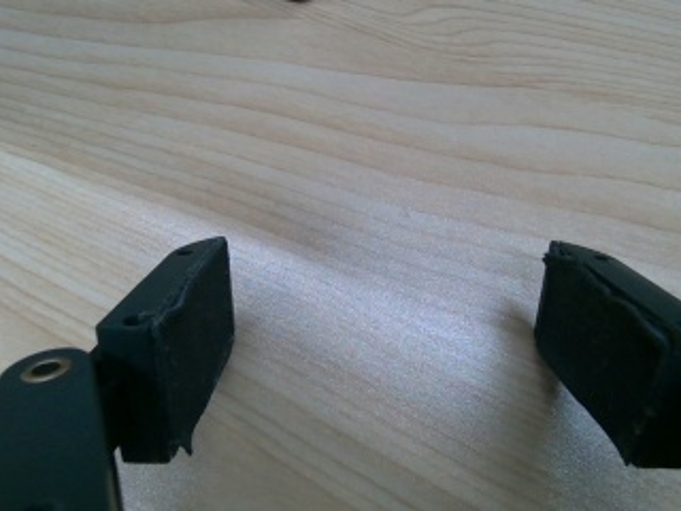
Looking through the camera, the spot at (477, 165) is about 12.8 centimetres away.
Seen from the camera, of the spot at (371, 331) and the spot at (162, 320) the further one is the spot at (371, 331).
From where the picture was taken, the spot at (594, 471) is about 9.2 centimetres away.
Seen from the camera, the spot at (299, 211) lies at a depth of 12.1 centimetres.
